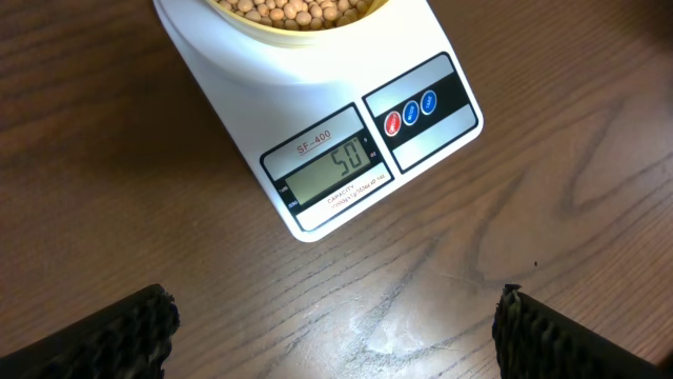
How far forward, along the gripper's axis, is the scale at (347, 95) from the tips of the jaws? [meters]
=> ~0.142 meters
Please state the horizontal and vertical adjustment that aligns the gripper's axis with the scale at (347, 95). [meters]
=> 0.005 meters to the right / 0.032 meters up
